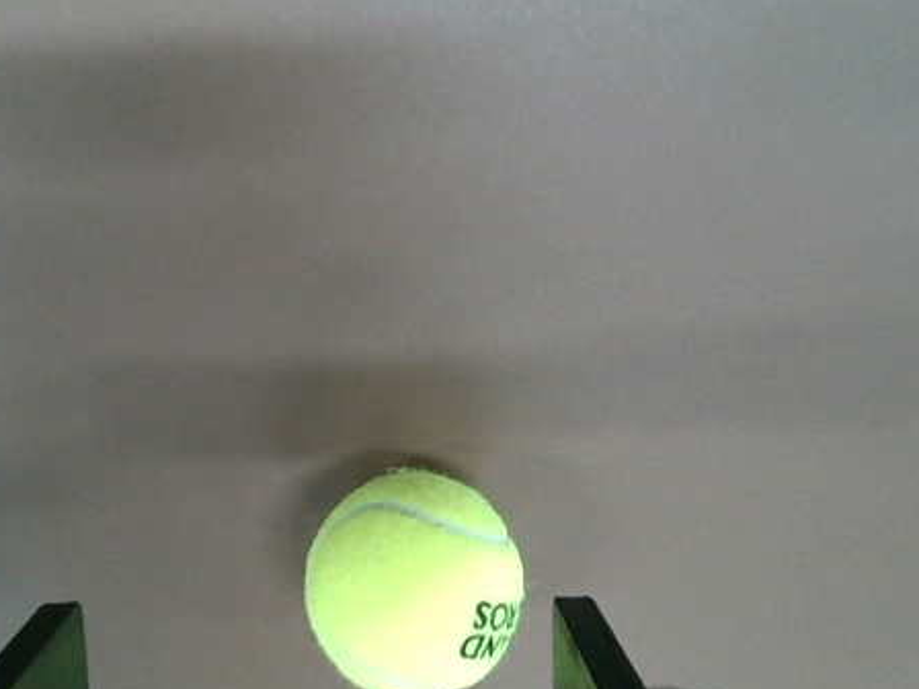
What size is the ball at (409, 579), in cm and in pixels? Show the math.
True span ≈ 6.5 cm
Edge pixels: (363, 487), (463, 687)
Apparent span = √((463 - 363)² + (687 - 487)²) = 224 px
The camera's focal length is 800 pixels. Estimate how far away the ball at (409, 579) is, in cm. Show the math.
Depth = focal length · true span / apparent span = 800 · 6.5 / 224 = 23.2 cm
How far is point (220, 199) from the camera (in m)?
0.237
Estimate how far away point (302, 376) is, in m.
0.259
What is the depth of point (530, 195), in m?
0.237
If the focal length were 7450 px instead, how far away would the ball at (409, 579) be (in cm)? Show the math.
Depth = focal length · true span / apparent span = 7450 · 6.5 / 224 = 216.2 cm
